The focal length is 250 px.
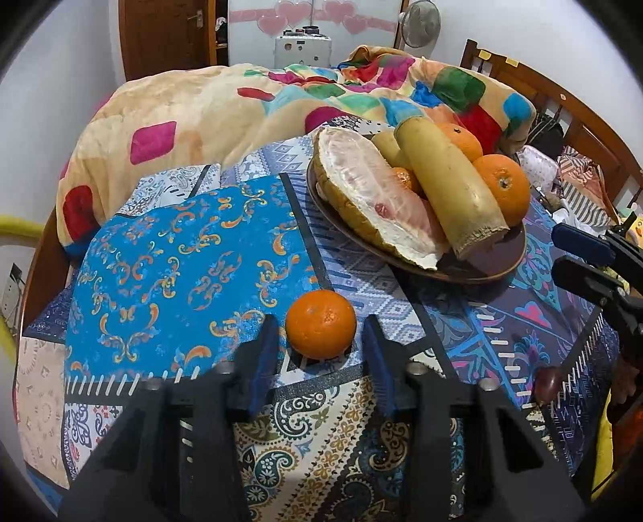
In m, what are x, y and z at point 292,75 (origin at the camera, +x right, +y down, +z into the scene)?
(-0.105, -0.636, 0.676)

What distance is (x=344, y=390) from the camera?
0.351 ft

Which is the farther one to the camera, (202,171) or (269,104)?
(269,104)

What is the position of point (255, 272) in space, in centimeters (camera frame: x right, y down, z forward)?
(-4.1, 0.8, 14.6)

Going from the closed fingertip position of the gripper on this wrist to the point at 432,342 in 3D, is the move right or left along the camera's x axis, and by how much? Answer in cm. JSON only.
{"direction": "right", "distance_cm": 6.2}

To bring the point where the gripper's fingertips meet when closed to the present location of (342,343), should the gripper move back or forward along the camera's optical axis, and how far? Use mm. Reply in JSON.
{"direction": "back", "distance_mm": 25}

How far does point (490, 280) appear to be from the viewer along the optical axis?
125 mm

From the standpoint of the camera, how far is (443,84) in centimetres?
51.9

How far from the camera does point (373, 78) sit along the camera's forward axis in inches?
28.82

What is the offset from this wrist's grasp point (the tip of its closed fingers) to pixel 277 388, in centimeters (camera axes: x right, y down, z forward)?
(-2.2, 2.7, -2.4)

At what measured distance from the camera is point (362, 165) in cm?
14.1

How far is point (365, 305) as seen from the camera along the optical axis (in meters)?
0.14

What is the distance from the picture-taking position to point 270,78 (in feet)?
1.96

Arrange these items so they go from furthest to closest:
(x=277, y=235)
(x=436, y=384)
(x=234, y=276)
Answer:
(x=277, y=235) → (x=234, y=276) → (x=436, y=384)

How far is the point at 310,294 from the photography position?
114mm

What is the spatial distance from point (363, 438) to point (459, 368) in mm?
65

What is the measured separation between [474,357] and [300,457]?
0.11 metres

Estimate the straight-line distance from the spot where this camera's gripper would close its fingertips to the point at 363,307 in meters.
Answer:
0.03

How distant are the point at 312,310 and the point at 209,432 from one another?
0.224ft

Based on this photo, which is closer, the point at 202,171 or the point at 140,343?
the point at 140,343

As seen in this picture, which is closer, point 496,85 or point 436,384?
point 436,384

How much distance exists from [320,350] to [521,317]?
14.7 centimetres

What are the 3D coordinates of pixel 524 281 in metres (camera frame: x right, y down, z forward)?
(0.165, 0.018, 0.152)

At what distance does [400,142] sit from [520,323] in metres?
0.16

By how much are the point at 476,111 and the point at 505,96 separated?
0.348 ft

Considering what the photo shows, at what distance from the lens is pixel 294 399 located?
10.3 centimetres

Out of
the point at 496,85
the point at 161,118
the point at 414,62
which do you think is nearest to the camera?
the point at 161,118
